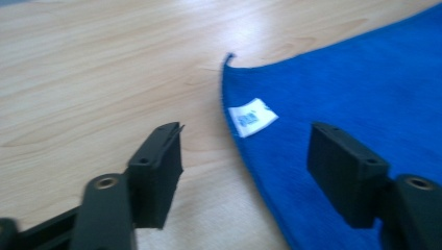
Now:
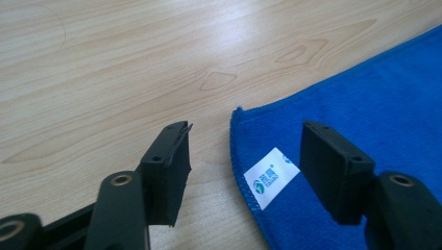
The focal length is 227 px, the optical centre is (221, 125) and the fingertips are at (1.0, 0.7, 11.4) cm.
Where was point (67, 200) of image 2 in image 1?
[55, 180]
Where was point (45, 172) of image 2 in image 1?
[37, 155]
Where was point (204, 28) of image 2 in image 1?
[197, 29]
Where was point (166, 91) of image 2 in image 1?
[154, 85]
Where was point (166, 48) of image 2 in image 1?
[158, 47]
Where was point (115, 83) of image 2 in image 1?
[108, 79]
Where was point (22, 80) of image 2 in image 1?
[26, 76]
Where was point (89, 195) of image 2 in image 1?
[74, 176]
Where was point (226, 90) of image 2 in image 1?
[210, 84]
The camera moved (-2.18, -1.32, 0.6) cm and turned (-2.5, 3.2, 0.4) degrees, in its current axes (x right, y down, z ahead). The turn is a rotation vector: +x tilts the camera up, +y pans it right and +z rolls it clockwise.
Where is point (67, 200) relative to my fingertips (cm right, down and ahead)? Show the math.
Same point in image 1: (55, 180)
Lens distortion: small
Without the rotation = (55, 180) rotated by (2.5, -3.2, -0.4) degrees = (37, 173)
Shift in x = 37 - 67 = -30 px
Pixels from centre = 37 - 221 = -184 px
Depth = (focal length * move right - pixels from centre * move ahead) / shift = (227 * (-2.18) - (-184) * 0.6) / (-30) = (-494.86 - (-110.4)) / (-30) = -384.46 / (-30) = 12.8 cm
Right of the camera = (x - centre x) * depth / focal length = (67 - 221) * 12.8 / 227 = -8.7 cm
Down from the camera = (y - centre y) * depth / focal length = (200 - 125) * 12.8 / 227 = 4.2 cm
Offset = (right, down, depth) - fingertips = (-8.7, 4.2, 12.8) - (1.0, 0.7, 11.4) = (-9.7, 3.5, 1.4) cm
Between the fingers? no
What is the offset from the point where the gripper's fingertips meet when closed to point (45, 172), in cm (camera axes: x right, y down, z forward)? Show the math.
Same point in image 1: (37, 155)
Lens distortion: small
Without the rotation = (37, 155) rotated by (2.5, -3.2, -0.4) degrees = (16, 148)
Shift in x = 16 - 45 = -29 px
Pixels from centre = 16 - 221 = -205 px
Depth = (focal length * move right - pixels from centre * move ahead) / shift = (227 * (-2.18) - (-205) * 0.6) / (-29) = (-494.86 - (-123)) / (-29) = -371.86 / (-29) = 12.8 cm
Right of the camera: about -10.1 cm
Down from the camera: about 2.7 cm
Offset = (right, down, depth) - fingertips = (-10.1, 2.7, 12.8) - (1.0, 0.7, 11.4) = (-11.1, 2.0, 1.4) cm
Between the fingers? no
